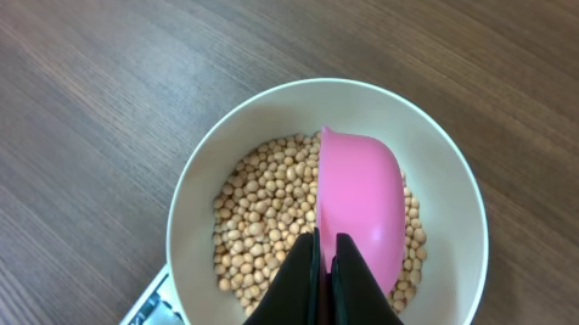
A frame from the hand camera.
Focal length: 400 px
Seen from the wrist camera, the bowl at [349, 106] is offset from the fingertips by 14 mm right.
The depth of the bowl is 254 mm.
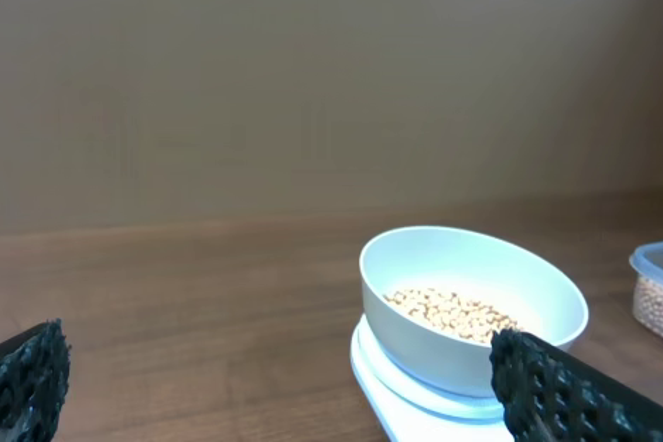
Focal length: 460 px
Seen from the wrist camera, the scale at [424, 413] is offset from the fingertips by 96 mm right.
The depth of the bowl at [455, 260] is 432 mm.
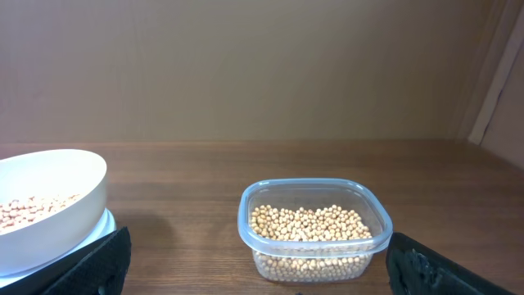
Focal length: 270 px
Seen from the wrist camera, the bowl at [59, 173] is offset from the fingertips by 270 mm left.
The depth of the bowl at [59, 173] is 353 mm.
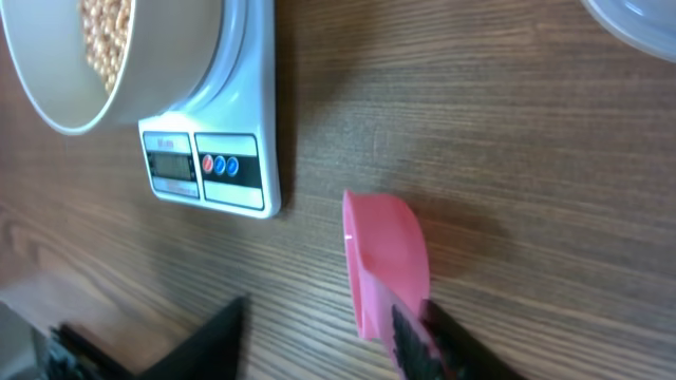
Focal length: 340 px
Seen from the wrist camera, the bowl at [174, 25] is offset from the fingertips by 80 mm left.
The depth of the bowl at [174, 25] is 169 mm.
